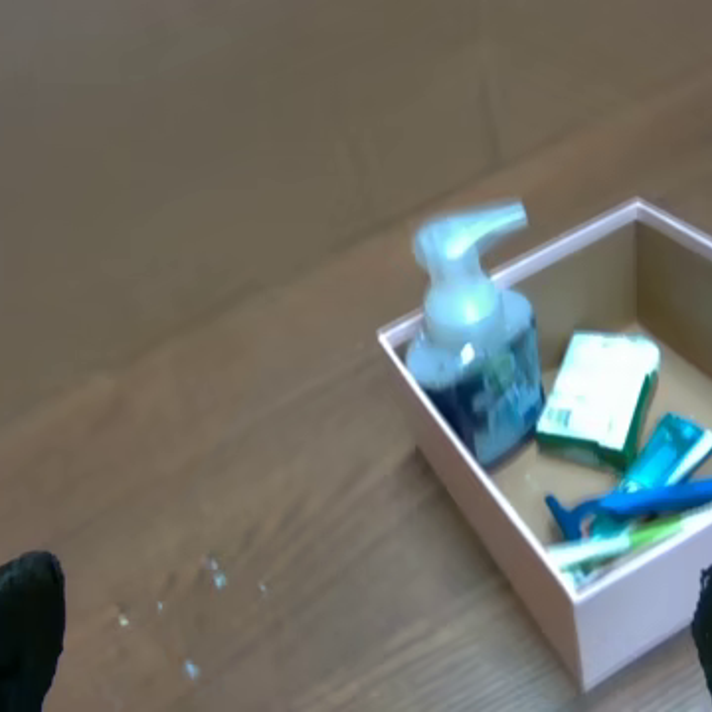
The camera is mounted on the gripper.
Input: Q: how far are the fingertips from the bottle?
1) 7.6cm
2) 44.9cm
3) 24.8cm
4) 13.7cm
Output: 3)
